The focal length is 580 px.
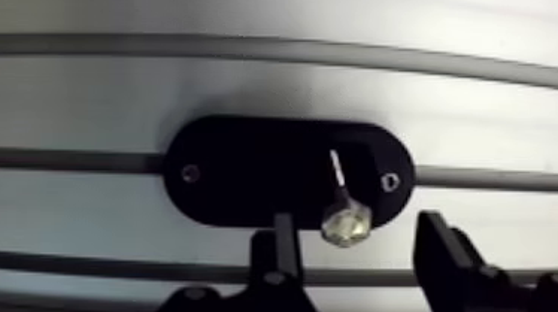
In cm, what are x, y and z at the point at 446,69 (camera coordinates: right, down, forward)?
(7.3, -3.8, 24.1)

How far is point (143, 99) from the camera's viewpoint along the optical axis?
22.9 cm

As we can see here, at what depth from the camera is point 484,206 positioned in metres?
0.253

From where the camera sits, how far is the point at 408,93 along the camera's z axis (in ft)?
0.778

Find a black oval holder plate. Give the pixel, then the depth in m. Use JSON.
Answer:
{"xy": [224, 173], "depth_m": 0.228}

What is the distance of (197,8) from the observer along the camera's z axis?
8.70 inches

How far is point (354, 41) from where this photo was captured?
22.9 cm

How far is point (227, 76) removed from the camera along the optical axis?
0.754 ft

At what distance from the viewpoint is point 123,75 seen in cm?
22.6

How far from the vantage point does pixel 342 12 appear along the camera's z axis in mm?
226

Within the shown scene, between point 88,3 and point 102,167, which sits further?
point 102,167

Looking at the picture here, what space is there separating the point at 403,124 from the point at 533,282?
0.374 ft

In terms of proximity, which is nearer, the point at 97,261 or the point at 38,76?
the point at 38,76

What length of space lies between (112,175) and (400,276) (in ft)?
0.457

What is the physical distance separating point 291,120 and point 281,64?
0.023m

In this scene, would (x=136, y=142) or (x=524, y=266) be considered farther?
(x=524, y=266)

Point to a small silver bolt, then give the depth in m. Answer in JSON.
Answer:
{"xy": [345, 215], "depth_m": 0.193}

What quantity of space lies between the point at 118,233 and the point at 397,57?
143mm

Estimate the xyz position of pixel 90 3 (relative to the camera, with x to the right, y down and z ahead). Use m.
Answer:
(-0.076, -0.062, 0.217)
